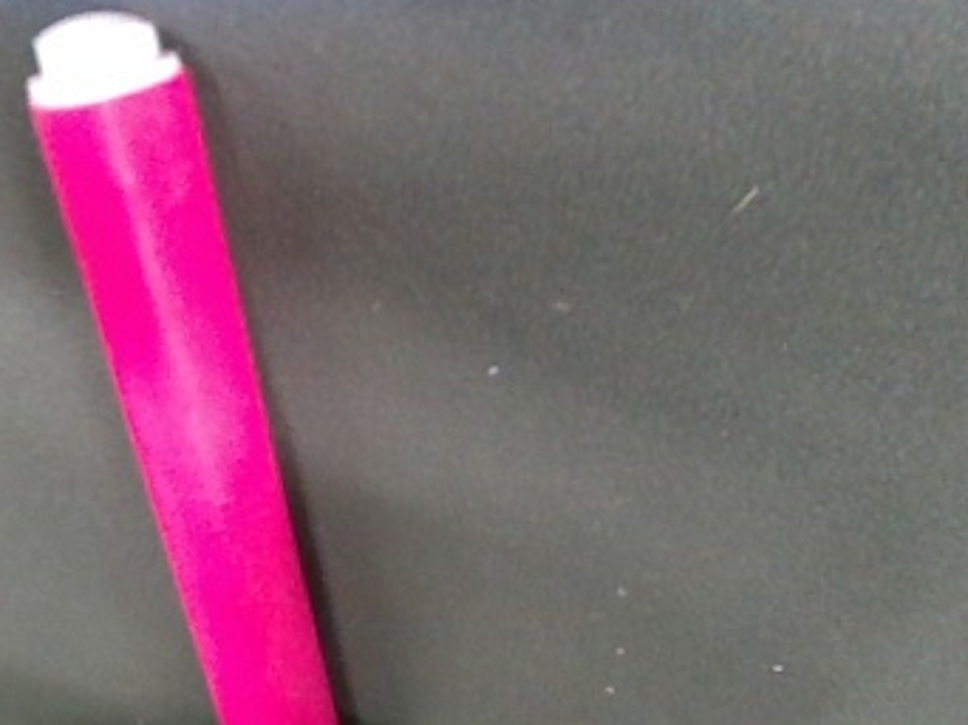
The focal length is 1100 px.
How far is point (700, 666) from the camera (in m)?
0.138
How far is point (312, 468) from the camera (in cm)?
13.1
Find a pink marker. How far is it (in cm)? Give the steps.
Pixel: (208, 522)
Edges: (151, 509), (281, 469)
Apparent size = sqrt((281 - 151)^2 + (509 - 469)^2) = 136 px
Physical size ≈ 1.5 cm
Distance from the camera = focal length * physical size / apparent size = 1100 * 1.5 / 136 = 12.1 cm
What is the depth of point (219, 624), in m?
0.128
